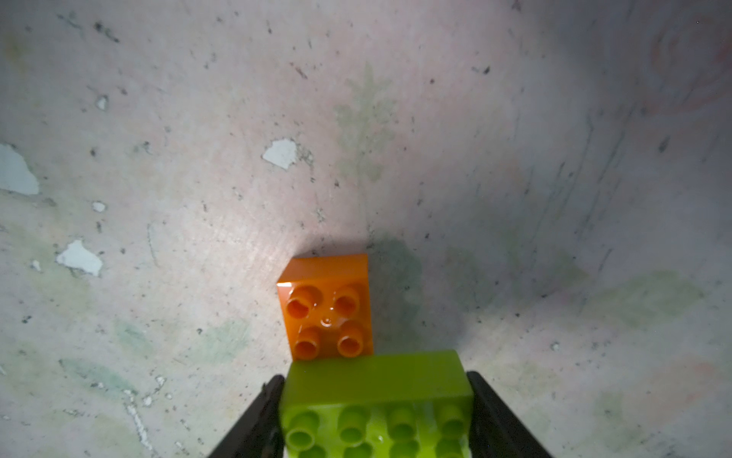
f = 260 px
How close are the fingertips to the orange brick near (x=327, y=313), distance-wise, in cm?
roughly 3.4 centimeters
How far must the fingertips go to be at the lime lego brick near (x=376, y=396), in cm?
roughly 2.3 centimeters
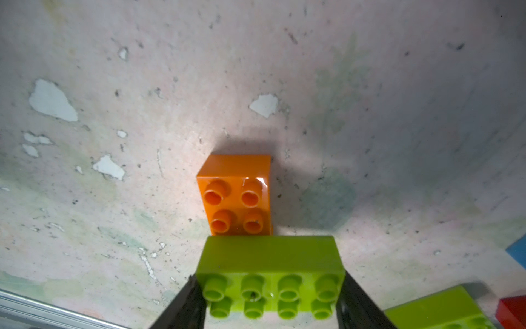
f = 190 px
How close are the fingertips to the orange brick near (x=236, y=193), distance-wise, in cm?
roughly 4.6 centimeters
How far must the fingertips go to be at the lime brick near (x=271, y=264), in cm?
roughly 2.4 centimeters
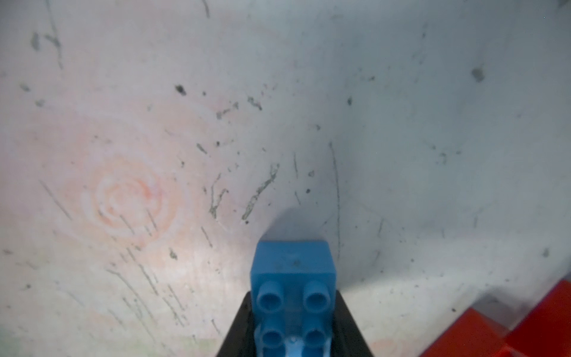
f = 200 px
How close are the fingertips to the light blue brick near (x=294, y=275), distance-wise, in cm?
roughly 3.0 centimeters
